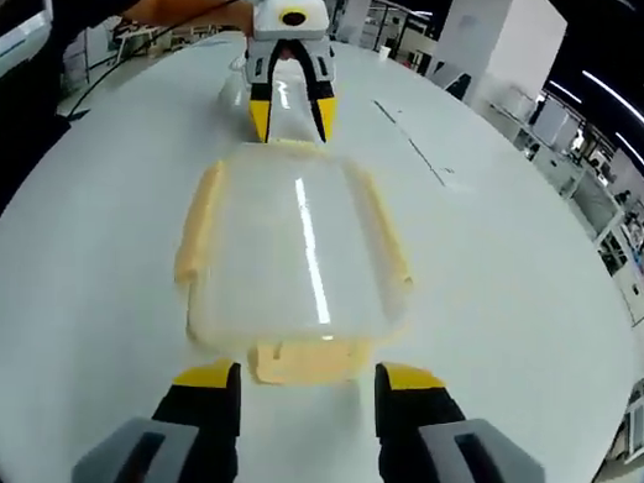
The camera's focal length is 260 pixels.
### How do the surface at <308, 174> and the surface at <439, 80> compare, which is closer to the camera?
The surface at <308, 174>.

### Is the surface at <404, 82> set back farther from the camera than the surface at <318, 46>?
Yes

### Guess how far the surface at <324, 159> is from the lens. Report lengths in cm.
27.7cm or so.

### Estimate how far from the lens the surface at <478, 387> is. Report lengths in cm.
Roughly 14.3cm from the viewpoint.

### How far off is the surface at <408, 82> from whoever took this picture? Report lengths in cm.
That's 83.9cm.

